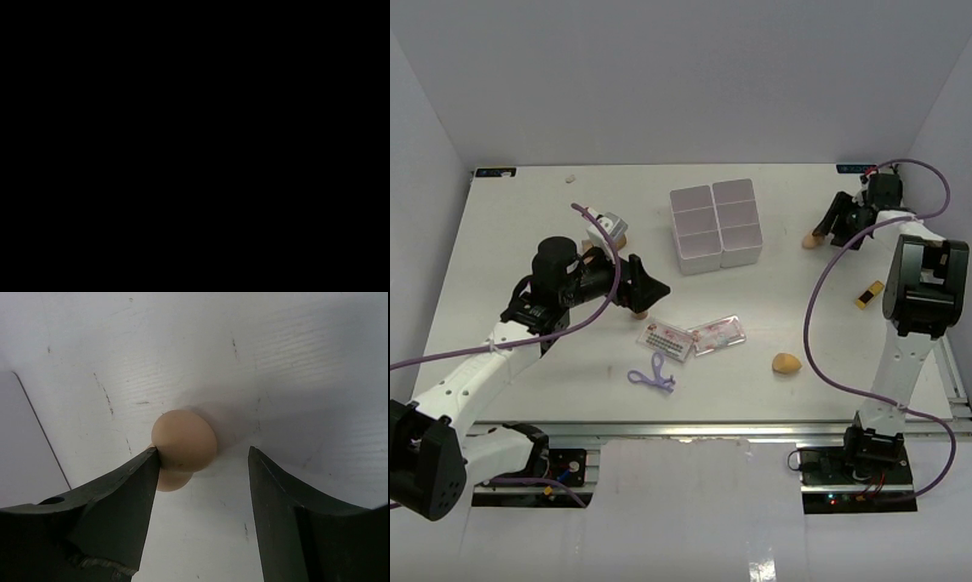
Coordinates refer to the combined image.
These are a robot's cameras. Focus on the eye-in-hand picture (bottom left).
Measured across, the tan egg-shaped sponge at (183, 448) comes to 3.7 centimeters.
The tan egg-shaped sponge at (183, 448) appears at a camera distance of 14.5 centimeters.
